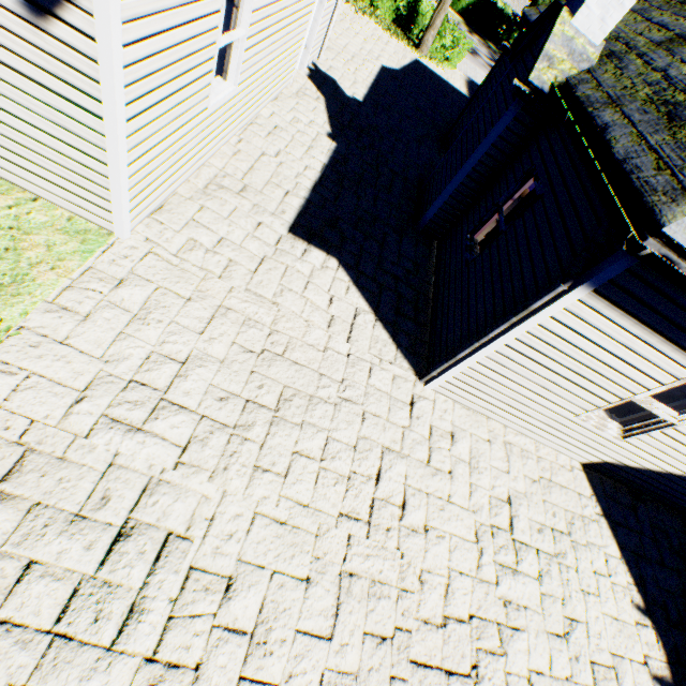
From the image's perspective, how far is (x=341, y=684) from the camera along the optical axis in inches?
126

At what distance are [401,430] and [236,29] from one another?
6.38 m

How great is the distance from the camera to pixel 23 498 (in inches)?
113

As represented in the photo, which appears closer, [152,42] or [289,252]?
[152,42]

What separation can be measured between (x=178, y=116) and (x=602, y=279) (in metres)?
5.29

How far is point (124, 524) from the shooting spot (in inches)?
122

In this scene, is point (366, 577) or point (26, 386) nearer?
point (26, 386)

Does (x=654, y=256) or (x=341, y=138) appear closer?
(x=654, y=256)

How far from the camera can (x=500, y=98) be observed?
670 cm

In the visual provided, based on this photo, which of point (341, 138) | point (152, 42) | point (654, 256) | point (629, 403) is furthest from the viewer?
point (341, 138)

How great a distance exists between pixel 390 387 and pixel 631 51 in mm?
6629

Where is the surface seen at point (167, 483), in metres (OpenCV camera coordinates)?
(-1.73, 1.39, 3.38)

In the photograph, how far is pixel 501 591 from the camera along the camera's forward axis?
4.39 meters

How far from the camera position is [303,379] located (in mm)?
4645

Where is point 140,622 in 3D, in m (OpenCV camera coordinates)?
(-1.67, 2.30, 2.83)

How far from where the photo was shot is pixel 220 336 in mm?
4426

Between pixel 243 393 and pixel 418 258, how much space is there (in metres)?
4.92

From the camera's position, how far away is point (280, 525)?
3637mm

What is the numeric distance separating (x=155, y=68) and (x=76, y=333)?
2.88 metres

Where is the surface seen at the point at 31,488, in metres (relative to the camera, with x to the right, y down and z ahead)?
(-2.67, 1.24, 2.94)

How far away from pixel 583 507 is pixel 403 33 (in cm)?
2062

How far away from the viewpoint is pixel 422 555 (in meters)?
4.16

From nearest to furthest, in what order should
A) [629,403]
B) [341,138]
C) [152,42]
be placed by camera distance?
1. [152,42]
2. [629,403]
3. [341,138]
